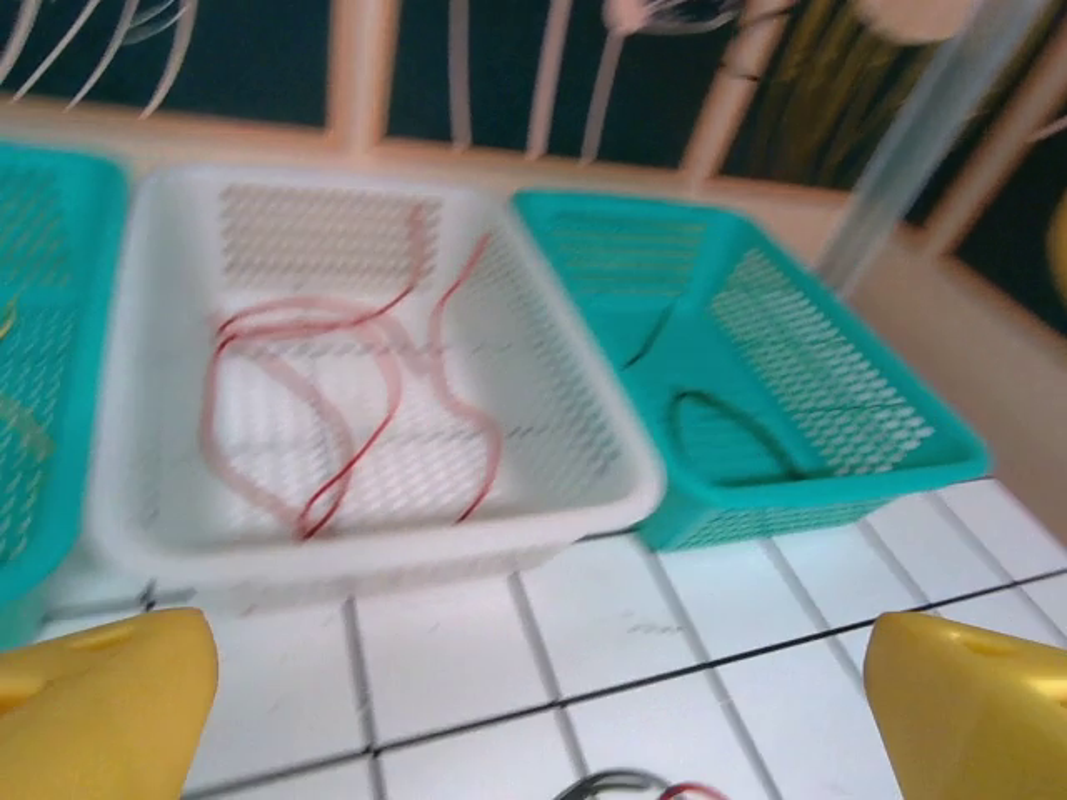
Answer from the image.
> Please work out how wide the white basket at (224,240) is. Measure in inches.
From the image, the width of the white basket at (224,240) is estimated at 10.6 inches.
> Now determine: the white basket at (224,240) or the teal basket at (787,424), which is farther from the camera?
In this photo, of the white basket at (224,240) and the teal basket at (787,424), the more distant one is the teal basket.
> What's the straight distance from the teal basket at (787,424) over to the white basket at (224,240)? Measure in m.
The direct distance between the teal basket at (787,424) and the white basket at (224,240) works out to 0.486 metres.
